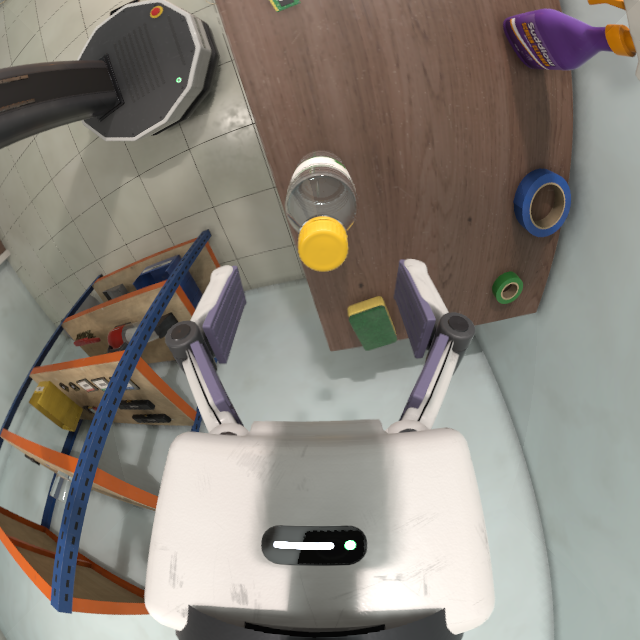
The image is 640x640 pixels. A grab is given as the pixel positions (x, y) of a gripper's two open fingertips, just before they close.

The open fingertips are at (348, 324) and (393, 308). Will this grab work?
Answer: Yes

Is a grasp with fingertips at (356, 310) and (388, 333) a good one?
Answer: No

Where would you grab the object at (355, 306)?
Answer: [[350, 328], [394, 314]]

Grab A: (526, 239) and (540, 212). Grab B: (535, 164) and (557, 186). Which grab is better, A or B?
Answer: A

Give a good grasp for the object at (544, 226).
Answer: [[523, 234], [534, 214]]

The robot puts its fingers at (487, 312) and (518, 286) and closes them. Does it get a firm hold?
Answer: No

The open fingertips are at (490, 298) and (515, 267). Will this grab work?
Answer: Yes

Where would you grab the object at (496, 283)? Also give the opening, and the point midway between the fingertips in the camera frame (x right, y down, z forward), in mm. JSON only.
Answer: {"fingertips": [[490, 299], [522, 272]], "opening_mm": 82, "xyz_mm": [352, -64, 436]}

